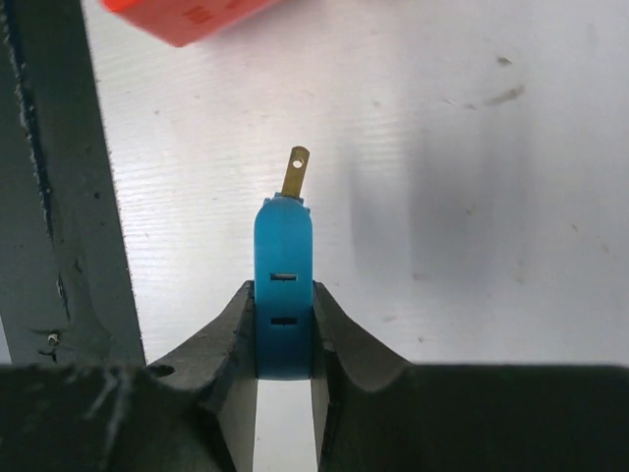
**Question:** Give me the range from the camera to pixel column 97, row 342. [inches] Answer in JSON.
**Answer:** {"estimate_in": 11.6}

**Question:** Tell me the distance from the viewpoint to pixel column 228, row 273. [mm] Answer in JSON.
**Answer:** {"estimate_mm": 259}

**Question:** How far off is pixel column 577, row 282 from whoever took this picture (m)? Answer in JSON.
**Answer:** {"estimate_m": 0.212}

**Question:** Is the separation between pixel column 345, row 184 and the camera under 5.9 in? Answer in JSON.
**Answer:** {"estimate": false}

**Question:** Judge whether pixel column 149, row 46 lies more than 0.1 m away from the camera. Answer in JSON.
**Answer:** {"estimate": true}

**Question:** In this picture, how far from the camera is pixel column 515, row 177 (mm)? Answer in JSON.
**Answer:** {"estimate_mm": 211}

